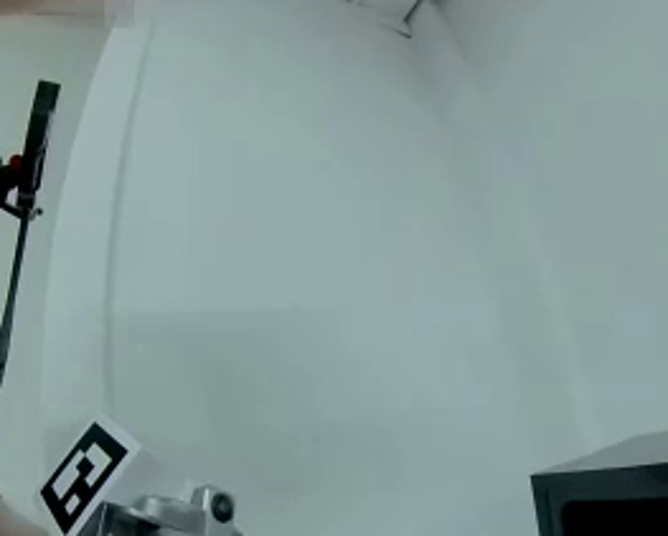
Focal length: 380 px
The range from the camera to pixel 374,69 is one hundred twenty-nine centimetres.
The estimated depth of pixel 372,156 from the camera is one hundred four centimetres.
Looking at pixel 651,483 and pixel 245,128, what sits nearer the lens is pixel 651,483.
